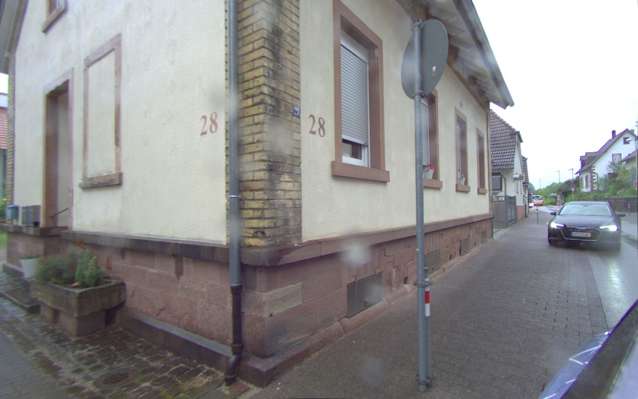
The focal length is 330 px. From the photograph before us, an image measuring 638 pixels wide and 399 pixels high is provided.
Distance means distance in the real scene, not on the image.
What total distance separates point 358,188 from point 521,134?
25531 millimetres

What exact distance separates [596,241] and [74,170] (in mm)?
13238

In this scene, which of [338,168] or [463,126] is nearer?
[338,168]

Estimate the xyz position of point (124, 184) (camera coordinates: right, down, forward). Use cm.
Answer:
(-263, -15, 455)

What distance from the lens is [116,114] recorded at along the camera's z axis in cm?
468

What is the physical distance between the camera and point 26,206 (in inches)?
272

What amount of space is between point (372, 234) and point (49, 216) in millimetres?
6462

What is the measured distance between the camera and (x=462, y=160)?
30.7 feet

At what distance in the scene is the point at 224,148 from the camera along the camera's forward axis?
10.3 ft

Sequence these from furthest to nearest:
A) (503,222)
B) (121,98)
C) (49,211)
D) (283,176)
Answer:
(503,222) > (49,211) > (121,98) > (283,176)

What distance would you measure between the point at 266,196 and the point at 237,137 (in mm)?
575

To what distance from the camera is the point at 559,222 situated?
10551 mm

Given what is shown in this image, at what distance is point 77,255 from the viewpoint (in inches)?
186

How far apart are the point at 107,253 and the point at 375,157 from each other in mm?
4111

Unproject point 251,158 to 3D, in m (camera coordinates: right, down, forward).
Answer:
(-0.57, -0.32, 2.96)

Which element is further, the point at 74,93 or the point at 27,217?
the point at 27,217

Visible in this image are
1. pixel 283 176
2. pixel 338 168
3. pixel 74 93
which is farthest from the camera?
pixel 74 93

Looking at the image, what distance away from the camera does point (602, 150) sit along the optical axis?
178ft

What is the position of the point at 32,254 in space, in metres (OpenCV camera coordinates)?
(-5.34, 1.07, 6.24)

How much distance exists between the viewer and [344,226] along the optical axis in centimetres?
389

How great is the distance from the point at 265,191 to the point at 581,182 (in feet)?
253

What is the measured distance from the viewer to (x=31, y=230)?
22.3 ft

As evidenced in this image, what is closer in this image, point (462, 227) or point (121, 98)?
point (121, 98)
